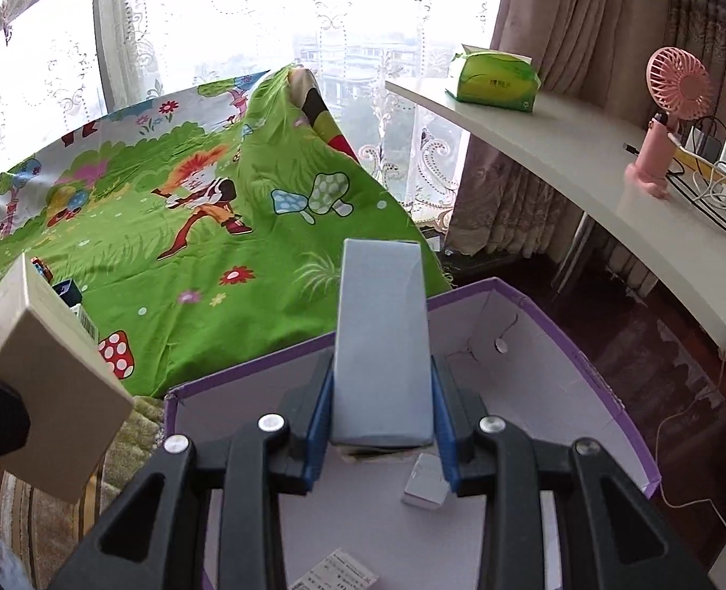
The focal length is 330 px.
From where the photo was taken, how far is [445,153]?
35.08 inches

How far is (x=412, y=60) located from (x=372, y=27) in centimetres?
12.7

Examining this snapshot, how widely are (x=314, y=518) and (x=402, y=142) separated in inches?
32.00

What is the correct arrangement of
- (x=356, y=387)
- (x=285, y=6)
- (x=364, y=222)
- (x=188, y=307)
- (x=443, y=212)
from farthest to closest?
(x=443, y=212) > (x=285, y=6) > (x=364, y=222) > (x=188, y=307) > (x=356, y=387)

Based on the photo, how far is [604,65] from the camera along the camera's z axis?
553 millimetres

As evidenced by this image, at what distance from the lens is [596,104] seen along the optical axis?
642 mm

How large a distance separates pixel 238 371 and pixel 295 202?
0.202 m

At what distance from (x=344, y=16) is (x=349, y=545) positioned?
2.814 feet

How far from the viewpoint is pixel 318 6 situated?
483mm

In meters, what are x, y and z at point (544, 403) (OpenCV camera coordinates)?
(0.171, 0.107, 0.266)

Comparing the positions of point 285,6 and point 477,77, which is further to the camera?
point 285,6

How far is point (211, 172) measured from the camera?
448 mm

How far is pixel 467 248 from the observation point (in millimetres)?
1044

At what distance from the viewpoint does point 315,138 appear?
34.5 cm

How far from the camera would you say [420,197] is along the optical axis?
0.971 meters

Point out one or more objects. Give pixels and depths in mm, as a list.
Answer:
- stand (652, 159): 241 mm

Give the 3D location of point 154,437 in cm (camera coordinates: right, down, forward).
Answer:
(-14.9, 10.3, 18.1)

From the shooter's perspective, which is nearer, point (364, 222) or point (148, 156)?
point (364, 222)
